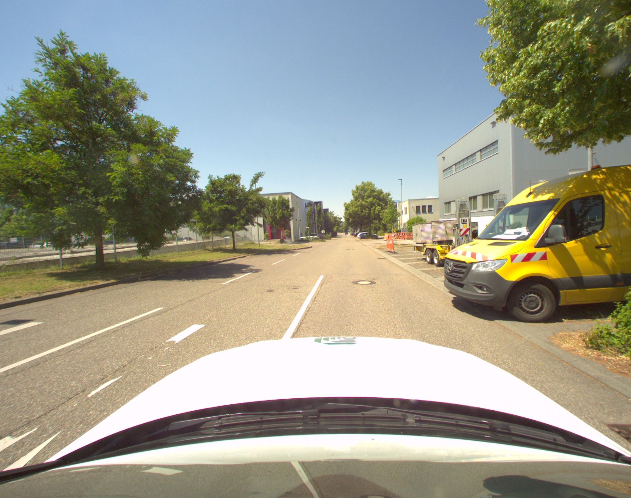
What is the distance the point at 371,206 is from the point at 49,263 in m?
44.4

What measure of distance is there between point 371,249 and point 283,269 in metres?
14.4

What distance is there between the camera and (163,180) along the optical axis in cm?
1016

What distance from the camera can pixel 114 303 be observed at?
681 cm

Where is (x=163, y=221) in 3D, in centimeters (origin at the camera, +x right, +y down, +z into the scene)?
(-616, -113, 1111)

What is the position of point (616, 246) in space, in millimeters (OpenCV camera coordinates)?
(5025, -29, 4064)

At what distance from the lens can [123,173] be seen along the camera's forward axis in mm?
9335

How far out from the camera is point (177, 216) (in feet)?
36.4

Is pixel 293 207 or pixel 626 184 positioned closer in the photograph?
pixel 626 184

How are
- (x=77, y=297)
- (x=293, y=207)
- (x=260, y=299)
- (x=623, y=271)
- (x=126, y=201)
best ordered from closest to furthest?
(x=623, y=271) → (x=260, y=299) → (x=77, y=297) → (x=126, y=201) → (x=293, y=207)

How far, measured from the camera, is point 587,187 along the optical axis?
13.7 ft

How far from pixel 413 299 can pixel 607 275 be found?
11.0 ft

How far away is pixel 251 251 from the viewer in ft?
80.6

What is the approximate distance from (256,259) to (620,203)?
17.0m

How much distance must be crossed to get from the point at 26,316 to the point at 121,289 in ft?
9.13

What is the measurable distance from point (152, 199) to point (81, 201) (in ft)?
7.45

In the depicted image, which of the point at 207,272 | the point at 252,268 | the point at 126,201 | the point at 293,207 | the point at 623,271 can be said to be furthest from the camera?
the point at 293,207

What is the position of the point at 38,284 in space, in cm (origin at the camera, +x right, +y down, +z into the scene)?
(-817, 101, 841)

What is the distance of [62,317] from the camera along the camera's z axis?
5.58 m

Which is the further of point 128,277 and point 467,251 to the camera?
point 128,277

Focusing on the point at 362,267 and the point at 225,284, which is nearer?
the point at 225,284

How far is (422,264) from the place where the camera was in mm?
12395

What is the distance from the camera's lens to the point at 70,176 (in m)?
9.84
